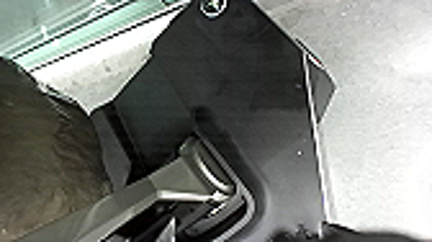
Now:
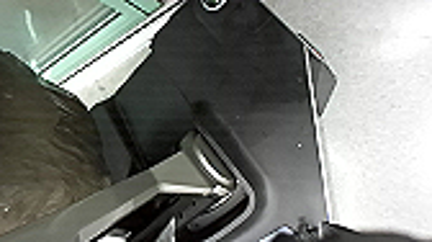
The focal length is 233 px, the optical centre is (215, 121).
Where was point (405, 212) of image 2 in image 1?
hidden
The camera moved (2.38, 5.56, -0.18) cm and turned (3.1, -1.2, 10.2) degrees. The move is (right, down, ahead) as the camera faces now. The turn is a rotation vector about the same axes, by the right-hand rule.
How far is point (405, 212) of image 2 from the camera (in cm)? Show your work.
Same point in image 1: hidden, so can't triangulate
Depth by eye ≈ 61.8 cm
